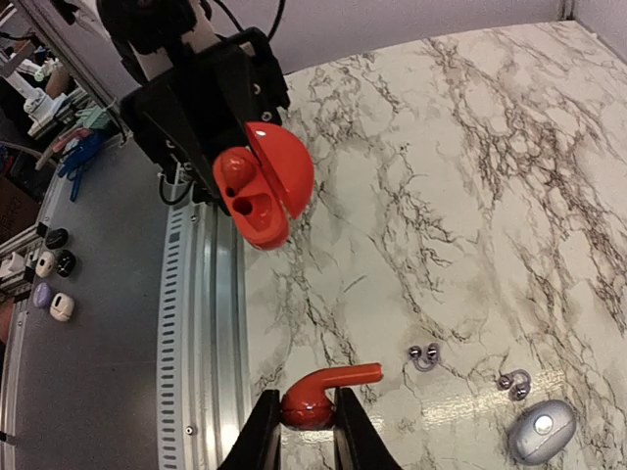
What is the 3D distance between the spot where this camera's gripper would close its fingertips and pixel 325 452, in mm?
227

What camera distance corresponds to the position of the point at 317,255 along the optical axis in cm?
36.9

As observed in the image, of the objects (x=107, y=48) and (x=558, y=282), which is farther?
(x=107, y=48)

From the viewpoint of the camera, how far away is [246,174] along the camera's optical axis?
0.137 meters

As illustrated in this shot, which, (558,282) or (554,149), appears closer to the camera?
(558,282)

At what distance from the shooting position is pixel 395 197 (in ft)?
1.230

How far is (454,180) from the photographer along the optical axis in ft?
1.188

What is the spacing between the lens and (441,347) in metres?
0.282

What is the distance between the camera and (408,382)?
276 mm

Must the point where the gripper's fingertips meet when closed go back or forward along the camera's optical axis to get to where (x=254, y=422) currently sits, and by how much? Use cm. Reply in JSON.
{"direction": "back", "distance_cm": 2.0}

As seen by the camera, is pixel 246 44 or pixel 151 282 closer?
pixel 246 44

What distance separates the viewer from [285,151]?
12.8 centimetres

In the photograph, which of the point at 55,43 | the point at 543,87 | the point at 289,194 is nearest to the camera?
the point at 289,194

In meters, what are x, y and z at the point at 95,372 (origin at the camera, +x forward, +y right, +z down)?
(0.383, -0.293, 0.195)

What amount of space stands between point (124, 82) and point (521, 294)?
0.749 meters

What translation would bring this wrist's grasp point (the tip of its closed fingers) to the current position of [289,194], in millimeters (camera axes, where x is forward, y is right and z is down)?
(28, -7, -66)

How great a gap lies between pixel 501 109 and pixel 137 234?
56.3 cm

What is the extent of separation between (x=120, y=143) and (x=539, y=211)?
2.490ft

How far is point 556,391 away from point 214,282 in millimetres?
387

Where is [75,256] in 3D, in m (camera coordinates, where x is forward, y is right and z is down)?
(0.513, -0.413, 0.042)

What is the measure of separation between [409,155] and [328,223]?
134 mm

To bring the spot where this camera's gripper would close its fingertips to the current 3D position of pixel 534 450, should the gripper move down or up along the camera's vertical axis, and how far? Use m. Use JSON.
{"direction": "down", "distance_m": 0.123}

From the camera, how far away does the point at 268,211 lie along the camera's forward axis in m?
0.137

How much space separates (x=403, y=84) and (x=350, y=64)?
0.114 metres

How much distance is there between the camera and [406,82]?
18.35 inches

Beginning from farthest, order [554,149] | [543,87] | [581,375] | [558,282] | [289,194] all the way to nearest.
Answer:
[543,87] > [554,149] > [558,282] > [581,375] > [289,194]

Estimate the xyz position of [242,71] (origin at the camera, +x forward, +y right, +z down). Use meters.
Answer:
(0.163, -0.033, -0.085)
